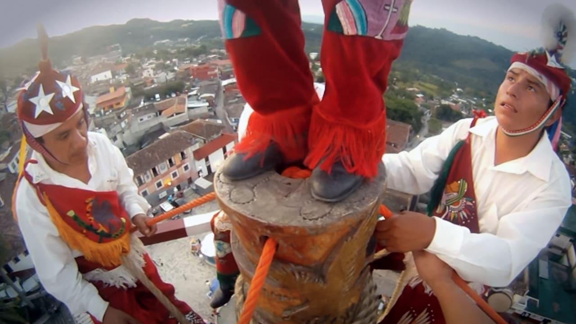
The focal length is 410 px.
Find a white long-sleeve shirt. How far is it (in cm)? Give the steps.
Location: (498, 202)
Edge pixels: (384, 155), (548, 240)
Size in pixels = sqrt((548 - 384)^2 + (240 - 155)^2) = 185 px
Real size ≈ 47.9 cm
Distance from the camera = focal length * real size / size in pixels = 410 * 47.9 / 185 = 106.2 cm
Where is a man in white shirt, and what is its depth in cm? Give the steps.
Location: (487, 184)
Edge pixels: (401, 320), (565, 37)
Size in pixels = sqrt((565 - 401)^2 + (320 - 37)^2) = 327 px
Real size ≈ 86.5 cm
Distance from the camera = focal length * real size / size in pixels = 410 * 86.5 / 327 = 108.5 cm
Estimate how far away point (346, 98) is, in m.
0.824
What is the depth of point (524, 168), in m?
1.077
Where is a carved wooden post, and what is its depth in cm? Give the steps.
Location: (304, 248)
Edge pixels: (218, 172), (375, 314)
Size in pixels = sqrt((375 - 218)^2 + (314 - 172)^2) = 212 px
Real size ≈ 41.8 cm
Distance from the camera = focal length * real size / size in pixels = 410 * 41.8 / 212 = 80.8 cm
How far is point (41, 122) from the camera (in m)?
1.183
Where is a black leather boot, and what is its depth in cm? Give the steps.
Location: (251, 163)
Edge pixels: (222, 172), (281, 154)
Size in pixels = sqrt((281 - 222)^2 + (172 - 154)^2) = 62 px
Real size ≈ 13.4 cm
Distance from the camera = focal length * real size / size in pixels = 410 * 13.4 / 62 = 88.6 cm
